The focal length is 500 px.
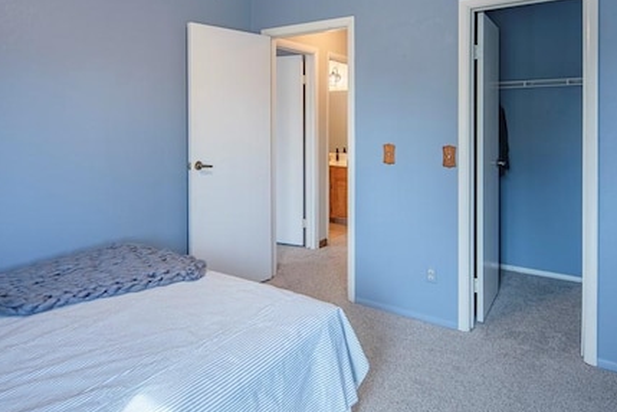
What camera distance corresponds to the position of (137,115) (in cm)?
322

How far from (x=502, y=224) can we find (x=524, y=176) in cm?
46

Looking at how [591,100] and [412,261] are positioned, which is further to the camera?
[412,261]

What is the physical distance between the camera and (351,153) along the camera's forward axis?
11.6 ft

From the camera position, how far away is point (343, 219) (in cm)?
681

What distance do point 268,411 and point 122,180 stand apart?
212 centimetres

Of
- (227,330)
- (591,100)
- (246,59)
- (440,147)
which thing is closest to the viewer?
(227,330)

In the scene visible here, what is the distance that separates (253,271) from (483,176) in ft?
6.19

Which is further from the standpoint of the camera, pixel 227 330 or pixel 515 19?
pixel 515 19

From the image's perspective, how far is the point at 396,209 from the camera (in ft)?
11.1

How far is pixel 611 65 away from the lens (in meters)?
2.55

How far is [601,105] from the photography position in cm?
257

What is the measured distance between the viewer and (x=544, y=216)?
4275mm

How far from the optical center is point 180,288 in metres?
2.16

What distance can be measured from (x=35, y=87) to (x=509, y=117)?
362 centimetres

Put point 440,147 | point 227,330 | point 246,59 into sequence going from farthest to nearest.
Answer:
point 246,59, point 440,147, point 227,330

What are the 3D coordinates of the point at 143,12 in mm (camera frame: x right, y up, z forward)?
(-1051, 1228, 3208)

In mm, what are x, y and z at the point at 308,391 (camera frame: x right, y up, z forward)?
(0, -630, 1687)

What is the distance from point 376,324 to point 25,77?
8.16 feet

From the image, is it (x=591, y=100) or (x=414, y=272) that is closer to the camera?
(x=591, y=100)

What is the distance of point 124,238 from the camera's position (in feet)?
10.4

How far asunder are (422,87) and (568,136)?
167 centimetres

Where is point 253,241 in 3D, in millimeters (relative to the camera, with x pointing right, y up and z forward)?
(-435, -283, 3977)
